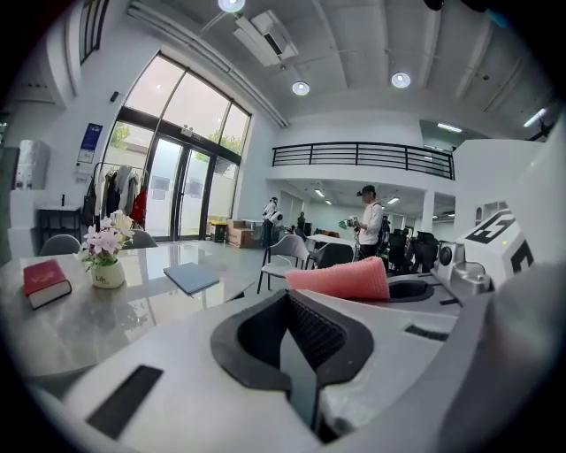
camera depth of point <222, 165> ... 3.6 meters.
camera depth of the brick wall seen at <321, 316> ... Brick wall not visible.
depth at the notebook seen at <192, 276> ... 0.5 meters.
